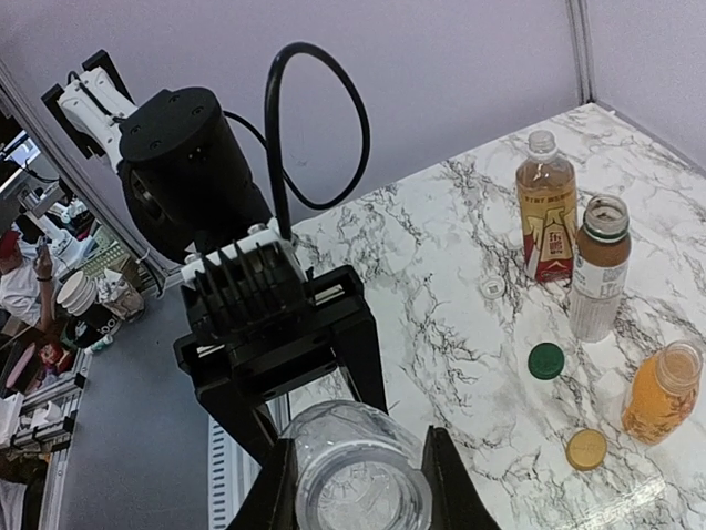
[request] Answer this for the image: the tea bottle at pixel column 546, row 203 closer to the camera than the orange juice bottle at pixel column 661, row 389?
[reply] No
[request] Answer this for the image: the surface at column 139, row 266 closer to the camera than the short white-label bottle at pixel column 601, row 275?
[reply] No
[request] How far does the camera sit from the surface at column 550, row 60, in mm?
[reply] That's 630 mm.
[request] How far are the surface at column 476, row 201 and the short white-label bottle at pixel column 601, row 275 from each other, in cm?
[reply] I get 31.3 cm.
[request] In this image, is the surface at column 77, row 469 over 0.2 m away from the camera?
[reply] Yes
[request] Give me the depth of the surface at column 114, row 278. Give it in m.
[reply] About 0.674 m.
